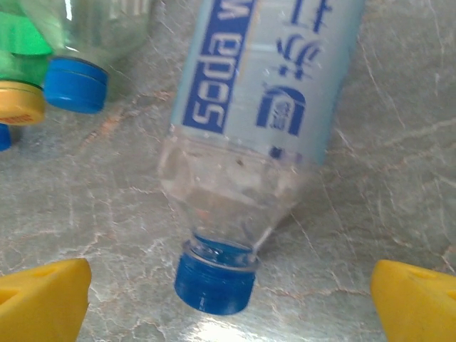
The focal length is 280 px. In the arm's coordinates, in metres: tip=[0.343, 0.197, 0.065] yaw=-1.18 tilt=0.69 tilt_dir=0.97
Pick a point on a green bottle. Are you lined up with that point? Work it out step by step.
Green bottle: at (26, 51)
Where the gripper would land if it went straight down: (247, 264)
Offset right in the picture ≈ -0.139 m
Offset up in the picture ≈ 0.114 m
Picture right, in the arm's axes = (cos(yaw), sin(yaw)) = (cos(-1.18), sin(-1.18)) = (0.381, -0.925)
Picture up, in the arm's axes = (-sin(yaw), cos(yaw)) = (0.925, 0.381)
Move = offset right · picture right + offset up · picture up = -0.139 · (0.381, -0.925) + 0.114 · (0.925, 0.381) = (0.052, 0.172) m
New position = tip + move = (0.343, 0.197) + (0.052, 0.172) = (0.395, 0.369) m
Length of the move = √(0.052² + 0.172²) = 0.180 m
Lined up (within 0.02 m)? 0.180 ≥ 0.02, so no
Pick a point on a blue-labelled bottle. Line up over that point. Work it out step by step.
Blue-labelled bottle: at (268, 60)
Where the gripper would land if it went straight down: (247, 264)
Offset right in the picture ≈ 0.017 m
Offset up in the picture ≈ 0.067 m
Picture right, in the arm's axes = (cos(yaw), sin(yaw)) = (cos(-1.18), sin(-1.18)) = (0.381, -0.925)
Picture up, in the arm's axes = (-sin(yaw), cos(yaw)) = (0.925, 0.381)
Move = offset right · picture right + offset up · picture up = 0.017 · (0.381, -0.925) + 0.067 · (0.925, 0.381) = (0.068, 0.010) m
New position = tip + move = (0.343, 0.197) + (0.068, 0.010) = (0.411, 0.207) m
Length of the move = √(0.068² + 0.010²) = 0.069 m
Lined up before the move (within 0.02 m)? 0.069 ≥ 0.02, so no
